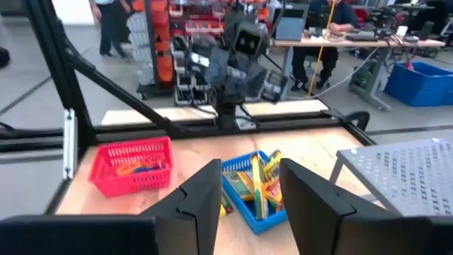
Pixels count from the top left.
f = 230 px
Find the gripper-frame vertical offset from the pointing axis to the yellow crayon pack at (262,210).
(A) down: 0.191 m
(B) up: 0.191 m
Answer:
A
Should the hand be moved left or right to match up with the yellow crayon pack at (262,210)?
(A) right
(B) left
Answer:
A
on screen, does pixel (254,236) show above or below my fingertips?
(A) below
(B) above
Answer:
A
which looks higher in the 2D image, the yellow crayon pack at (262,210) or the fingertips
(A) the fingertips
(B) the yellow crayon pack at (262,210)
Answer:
A
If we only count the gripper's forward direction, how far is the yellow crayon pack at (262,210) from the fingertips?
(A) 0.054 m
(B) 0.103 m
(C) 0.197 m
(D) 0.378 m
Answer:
C
